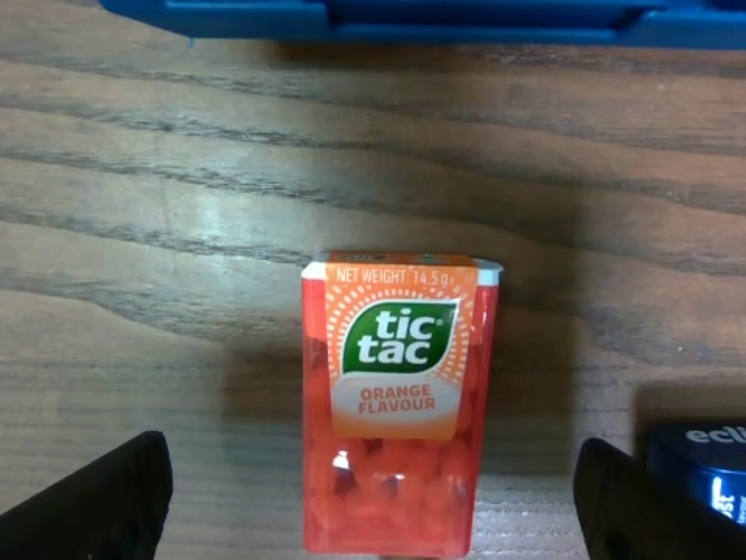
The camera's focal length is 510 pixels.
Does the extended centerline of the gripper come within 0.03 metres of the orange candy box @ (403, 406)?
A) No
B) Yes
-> B) Yes
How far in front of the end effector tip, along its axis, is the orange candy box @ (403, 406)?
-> 0.009 metres
